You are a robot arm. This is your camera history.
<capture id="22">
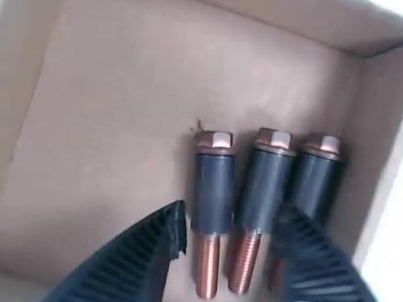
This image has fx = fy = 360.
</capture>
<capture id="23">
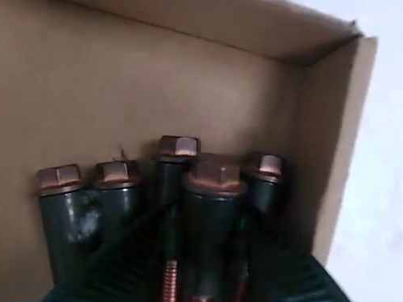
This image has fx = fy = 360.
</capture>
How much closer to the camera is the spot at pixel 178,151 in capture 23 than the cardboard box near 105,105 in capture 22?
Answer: 4 cm
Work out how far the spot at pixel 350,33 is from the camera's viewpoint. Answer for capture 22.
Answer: 14 cm
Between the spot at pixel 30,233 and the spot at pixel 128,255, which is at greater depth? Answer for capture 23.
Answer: the spot at pixel 30,233
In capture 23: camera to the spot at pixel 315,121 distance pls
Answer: 12 cm
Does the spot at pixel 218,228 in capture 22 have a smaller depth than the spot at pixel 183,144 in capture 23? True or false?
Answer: false
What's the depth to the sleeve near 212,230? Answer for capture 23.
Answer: 11 cm
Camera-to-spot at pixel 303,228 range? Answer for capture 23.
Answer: 11 cm
